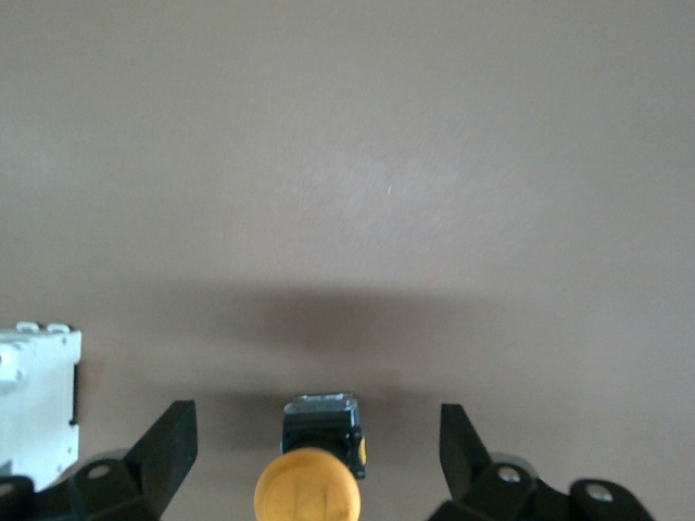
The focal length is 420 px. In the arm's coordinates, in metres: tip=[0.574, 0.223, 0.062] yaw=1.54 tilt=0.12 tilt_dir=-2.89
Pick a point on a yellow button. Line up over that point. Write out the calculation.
Yellow button: at (313, 478)
Spot straight below the gripper: (333, 372)
Error right in the picture ≈ -0.002 m
Error up in the picture ≈ -0.018 m
Picture right, in the arm's axes = (cos(yaw), sin(yaw)) = (cos(1.54), sin(1.54)) = (0.031, 1.000)
Picture up, in the arm's axes = (-sin(yaw), cos(yaw)) = (-1.000, 0.031)
Move = error right * picture right + error up * picture up = -0.002 * (0.031, 1.000) + (-0.018) * (-1.000, 0.031) = (0.018, -0.003) m
New position = tip + move = (0.574, 0.223) + (0.018, -0.003) = (0.592, 0.220) m
Length of the move = sqrt(0.018^2 + (-0.003)^2) = 0.018 m
Lined up before the move (within 0.02 m)? 0.018 < 0.02, so yes
